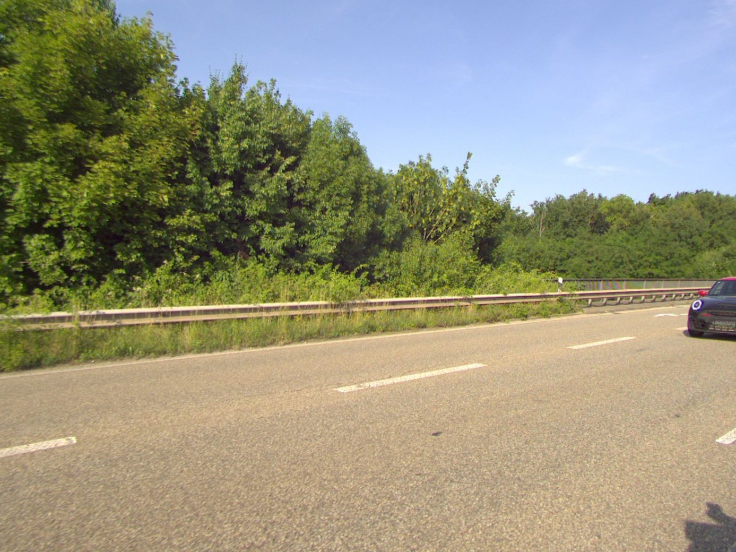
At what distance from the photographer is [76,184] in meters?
9.97

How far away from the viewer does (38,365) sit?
7515 mm

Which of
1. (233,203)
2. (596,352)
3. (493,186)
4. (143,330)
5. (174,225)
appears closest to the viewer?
(143,330)

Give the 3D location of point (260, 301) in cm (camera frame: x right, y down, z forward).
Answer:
(-229, 52, 1112)

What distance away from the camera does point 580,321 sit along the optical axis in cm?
1567

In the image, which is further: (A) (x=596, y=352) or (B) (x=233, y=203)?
(B) (x=233, y=203)

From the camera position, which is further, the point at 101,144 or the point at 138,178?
the point at 138,178

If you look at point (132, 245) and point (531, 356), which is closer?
point (531, 356)

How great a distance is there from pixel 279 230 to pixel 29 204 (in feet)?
18.6

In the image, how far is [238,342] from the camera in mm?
9809

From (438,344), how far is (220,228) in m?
6.15

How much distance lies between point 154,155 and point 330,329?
17.6 feet

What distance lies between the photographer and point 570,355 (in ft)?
30.8

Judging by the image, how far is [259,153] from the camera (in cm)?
1555

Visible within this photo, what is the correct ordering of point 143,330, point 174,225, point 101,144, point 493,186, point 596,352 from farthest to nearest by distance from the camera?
point 493,186 → point 174,225 → point 101,144 → point 596,352 → point 143,330

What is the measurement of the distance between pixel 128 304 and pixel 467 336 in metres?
7.45

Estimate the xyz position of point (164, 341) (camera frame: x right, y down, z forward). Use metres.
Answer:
(-3.54, 1.09, 9.03)

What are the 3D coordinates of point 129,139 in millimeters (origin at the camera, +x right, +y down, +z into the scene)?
(-5537, -3044, 11898)

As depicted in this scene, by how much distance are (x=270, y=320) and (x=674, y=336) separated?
29.8 ft

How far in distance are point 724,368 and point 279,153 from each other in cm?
1184

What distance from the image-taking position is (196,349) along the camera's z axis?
9134mm

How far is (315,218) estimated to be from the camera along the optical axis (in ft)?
47.6

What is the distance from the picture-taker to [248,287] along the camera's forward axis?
36.1 feet
